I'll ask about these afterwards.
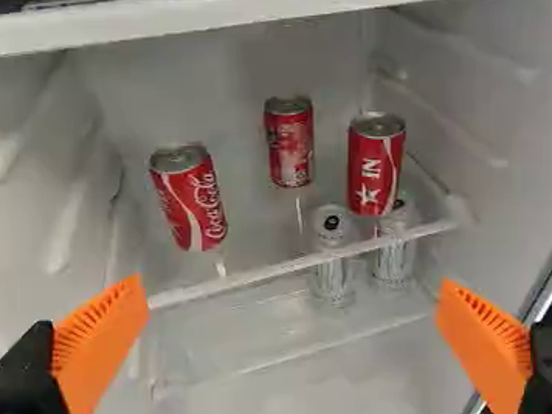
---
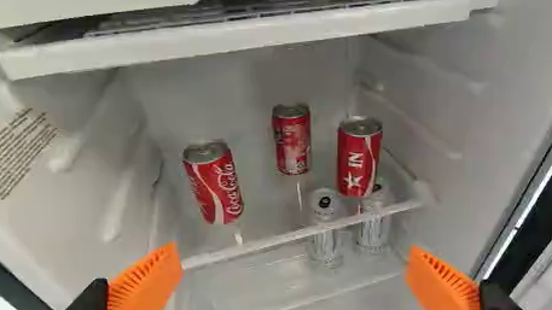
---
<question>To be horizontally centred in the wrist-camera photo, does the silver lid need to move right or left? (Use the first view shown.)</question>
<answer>Left</answer>
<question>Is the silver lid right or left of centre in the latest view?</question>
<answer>Right</answer>
